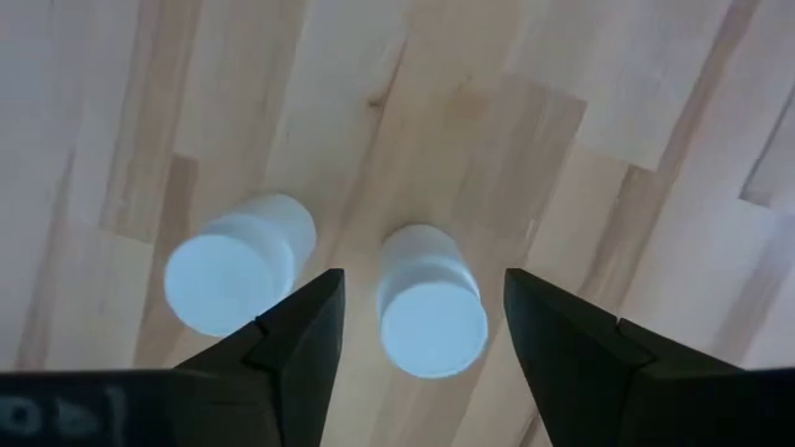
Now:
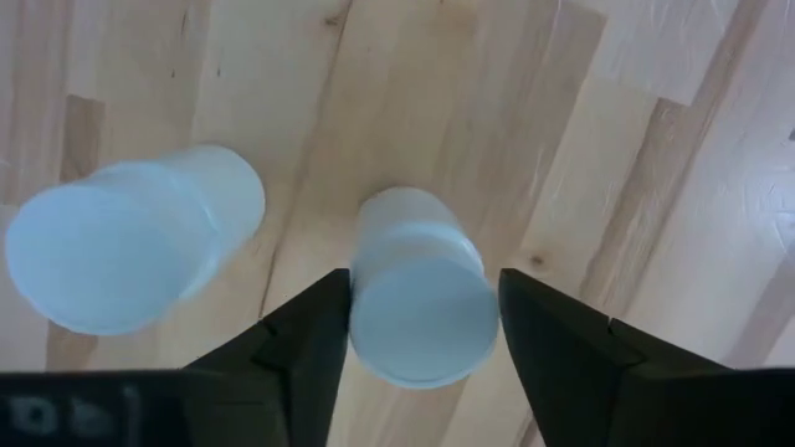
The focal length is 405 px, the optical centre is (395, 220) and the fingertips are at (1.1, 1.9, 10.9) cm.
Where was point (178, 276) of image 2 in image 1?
[271, 296]
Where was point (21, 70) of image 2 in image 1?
[142, 135]
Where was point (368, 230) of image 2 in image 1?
[391, 258]
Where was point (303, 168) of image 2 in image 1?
[347, 211]
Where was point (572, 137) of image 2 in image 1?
[560, 192]
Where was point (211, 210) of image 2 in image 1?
[289, 248]
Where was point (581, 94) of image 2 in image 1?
[568, 160]
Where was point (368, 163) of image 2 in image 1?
[397, 207]
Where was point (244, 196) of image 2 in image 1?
[304, 235]
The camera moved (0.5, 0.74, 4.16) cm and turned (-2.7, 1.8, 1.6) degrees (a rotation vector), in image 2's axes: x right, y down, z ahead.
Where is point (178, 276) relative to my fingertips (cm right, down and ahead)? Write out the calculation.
In image 1: (271, 296)
Lens distortion: small
With the camera's turn undone = (271, 296) rotated by (2.7, -1.8, -1.6) degrees = (260, 281)
Shift in x = 260 - 178 = 82 px
Pixels from centre = 260 - 395 = -135 px
Depth = (focal length * move right - pixels from centre * move ahead) / shift = (405 * 0.5 - (-135) * 4.16) / 82 = (202.5 - (-561.6)) / 82 = 764.1 / 82 = 9.3 cm
Right of the camera = (x - centre x) * depth / focal length = (178 - 395) * 9.3 / 405 = -5.0 cm
Down from the camera = (y - centre y) * depth / focal length = (276 - 220) * 9.3 / 405 = 1.3 cm
Offset = (right, down, depth) - fingertips = (-5.0, 1.3, 9.3) - (1.1, 1.9, 10.9) = (-6.1, -0.6, -1.6) cm
Between the fingers? no
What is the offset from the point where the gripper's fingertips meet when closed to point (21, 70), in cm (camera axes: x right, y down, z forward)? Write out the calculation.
In image 1: (142, 135)
Lens distortion: small
With the camera's turn undone = (142, 135) rotated by (2.7, -1.8, -1.6) degrees = (118, 120)
Shift in x = 118 - 21 = 97 px
Pixels from centre = 118 - 395 = -277 px
Depth = (focal length * move right - pixels from centre * move ahead) / shift = (405 * 0.5 - (-277) * 4.16) / 97 = (202.5 - (-1152.32)) / 97 = 1354.82 / 97 = 14.0 cm
Right of the camera ~ -13.1 cm
Down from the camera ~ -5.2 cm
Offset = (right, down, depth) - fingertips = (-13.1, -5.2, 14.0) - (1.1, 1.9, 10.9) = (-14.2, -7.1, 3.1) cm
Between the fingers? no
